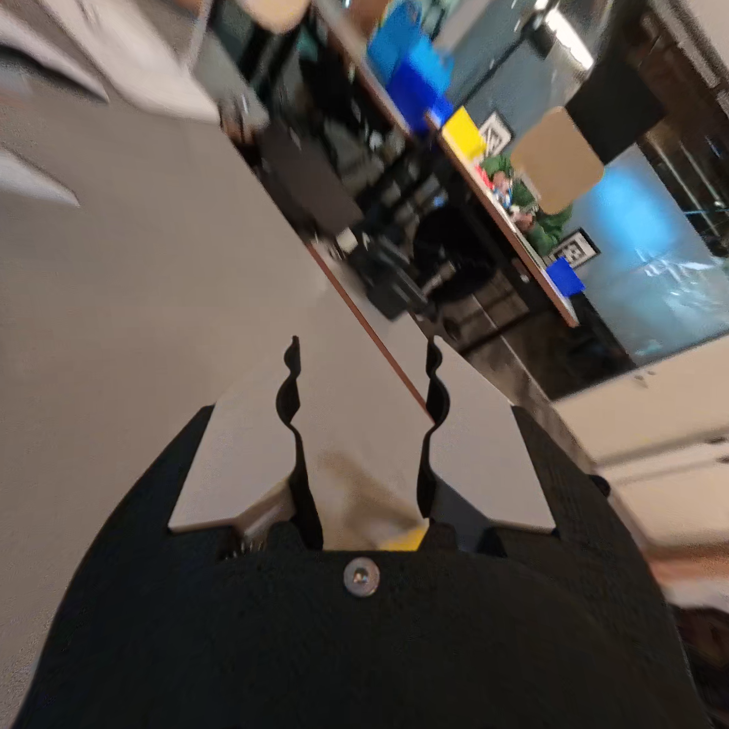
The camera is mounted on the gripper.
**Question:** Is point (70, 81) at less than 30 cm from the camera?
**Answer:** Yes

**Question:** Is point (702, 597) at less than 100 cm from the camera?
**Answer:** No

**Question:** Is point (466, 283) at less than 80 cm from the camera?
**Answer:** No

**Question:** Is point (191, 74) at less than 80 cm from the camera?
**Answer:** Yes

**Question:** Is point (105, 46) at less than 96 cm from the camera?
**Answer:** Yes

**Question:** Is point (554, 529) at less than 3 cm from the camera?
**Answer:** No

